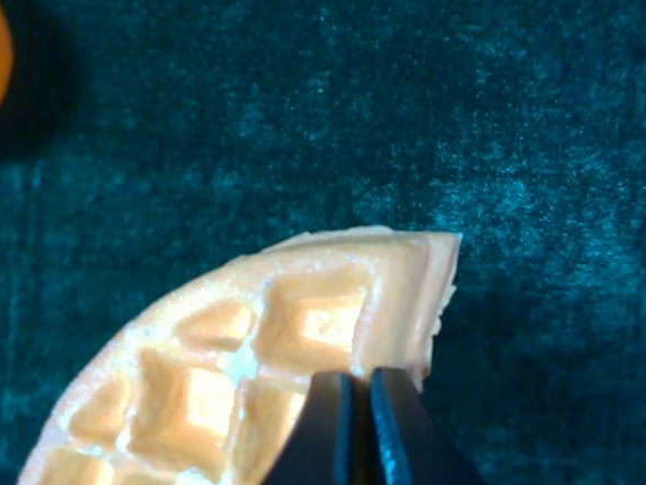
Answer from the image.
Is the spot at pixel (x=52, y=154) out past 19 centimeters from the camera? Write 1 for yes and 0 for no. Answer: 1
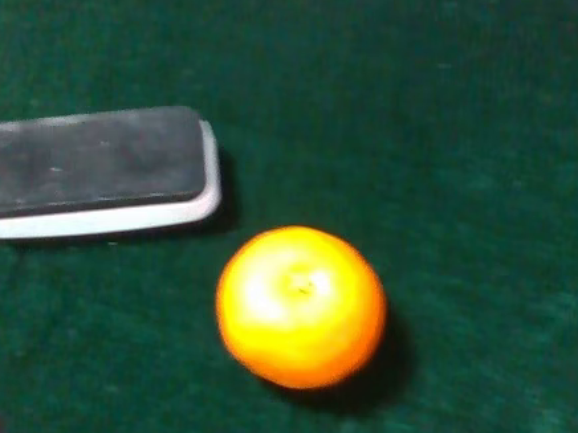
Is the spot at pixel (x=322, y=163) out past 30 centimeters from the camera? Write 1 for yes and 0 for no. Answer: 1
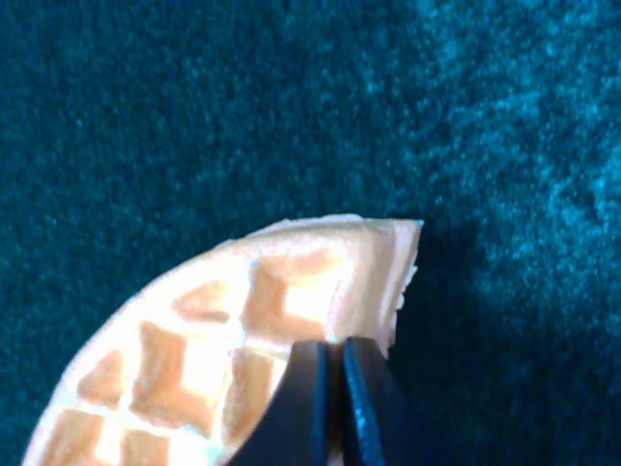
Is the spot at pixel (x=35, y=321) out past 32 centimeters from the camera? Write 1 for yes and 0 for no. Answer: 0
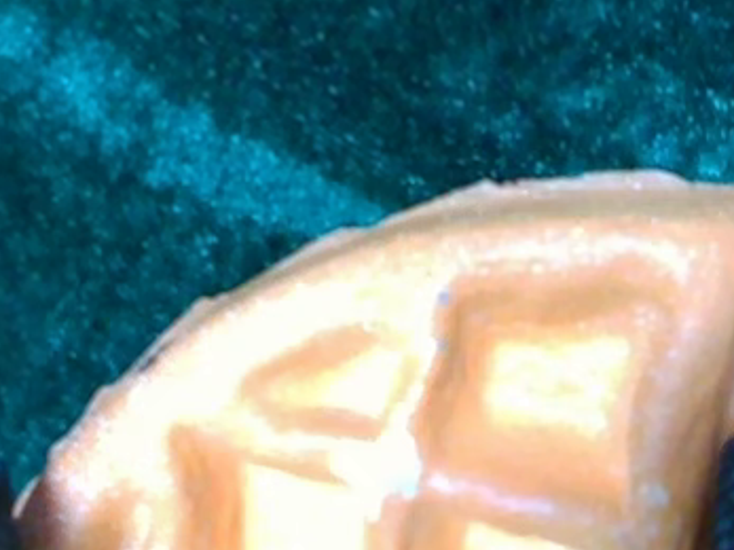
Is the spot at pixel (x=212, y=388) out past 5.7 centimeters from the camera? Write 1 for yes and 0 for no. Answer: 1
